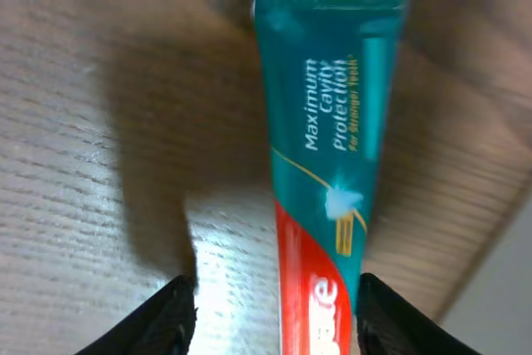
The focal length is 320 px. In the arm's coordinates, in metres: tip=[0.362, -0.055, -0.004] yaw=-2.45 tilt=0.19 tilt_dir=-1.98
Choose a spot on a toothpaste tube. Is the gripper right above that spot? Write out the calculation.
Toothpaste tube: pixel (328, 39)
Where the gripper would land: (260, 274)
Error right in the image ~ 0.013 m
Error up in the image ~ 0.069 m
Image right, in the arm's axes = (cos(yaw), sin(yaw)) = (cos(-2.45), sin(-2.45)) = (-0.770, -0.638)
Image up, in the arm's axes = (-sin(yaw), cos(yaw)) = (0.638, -0.770)
Move = error right * image right + error up * image up = 0.013 * (-0.770, -0.638) + 0.069 * (0.638, -0.770) = (0.034, -0.061) m
Target = tip + move = (0.362, -0.055) + (0.034, -0.061) = (0.396, -0.116) m
Distance to move = sqrt(0.034**2 + (-0.061)**2) = 0.070 m
Lined up (within 0.02 m)? 0.070 >= 0.02, so no
